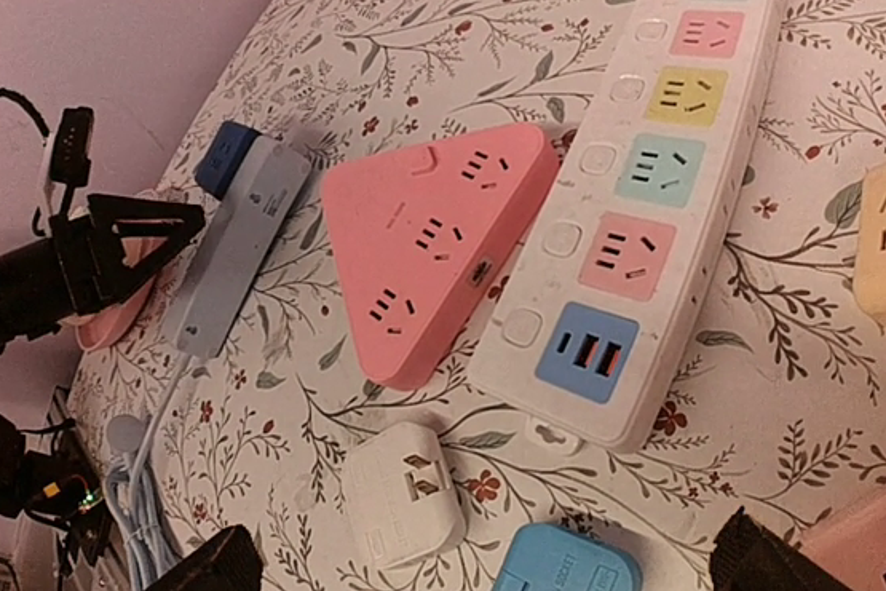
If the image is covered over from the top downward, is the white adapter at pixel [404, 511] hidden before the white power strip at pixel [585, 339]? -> no
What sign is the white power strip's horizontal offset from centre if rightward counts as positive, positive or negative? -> positive
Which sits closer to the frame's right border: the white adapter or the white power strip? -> the white power strip
